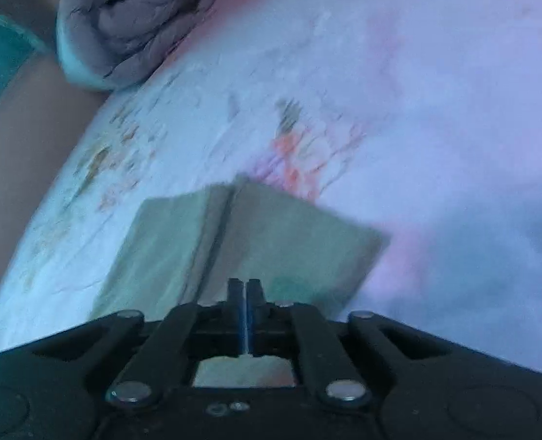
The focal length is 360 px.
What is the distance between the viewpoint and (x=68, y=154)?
1540 millimetres

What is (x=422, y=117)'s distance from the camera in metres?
0.173

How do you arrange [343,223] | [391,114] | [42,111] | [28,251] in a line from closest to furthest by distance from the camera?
[343,223], [391,114], [28,251], [42,111]

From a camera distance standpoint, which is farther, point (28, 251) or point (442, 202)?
point (28, 251)

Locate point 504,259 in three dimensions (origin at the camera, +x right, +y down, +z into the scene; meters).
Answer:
(0.086, 0.015, 0.113)

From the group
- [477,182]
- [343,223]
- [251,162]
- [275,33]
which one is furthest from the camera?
[275,33]

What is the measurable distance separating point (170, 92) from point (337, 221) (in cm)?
46.1

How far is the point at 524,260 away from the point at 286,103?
0.208 m

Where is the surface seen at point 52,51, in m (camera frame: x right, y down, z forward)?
(-1.020, -0.792, 1.346)

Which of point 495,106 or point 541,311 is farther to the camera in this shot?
point 495,106

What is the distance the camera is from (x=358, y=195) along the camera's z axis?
6.87 inches

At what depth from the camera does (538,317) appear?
0.314ft

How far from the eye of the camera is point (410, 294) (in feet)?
0.430

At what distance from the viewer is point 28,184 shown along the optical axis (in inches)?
56.91

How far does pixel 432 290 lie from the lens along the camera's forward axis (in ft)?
0.416

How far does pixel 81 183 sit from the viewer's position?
0.685m

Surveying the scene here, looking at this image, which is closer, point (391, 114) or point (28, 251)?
point (391, 114)

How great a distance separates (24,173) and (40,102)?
0.351m

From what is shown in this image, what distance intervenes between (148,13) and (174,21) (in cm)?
7.0

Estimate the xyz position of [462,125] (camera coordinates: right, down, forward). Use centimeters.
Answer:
(9.3, -4.4, 15.3)

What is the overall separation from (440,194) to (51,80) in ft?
6.016

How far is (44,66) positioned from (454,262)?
1878mm

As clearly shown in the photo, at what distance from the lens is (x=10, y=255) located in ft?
4.723
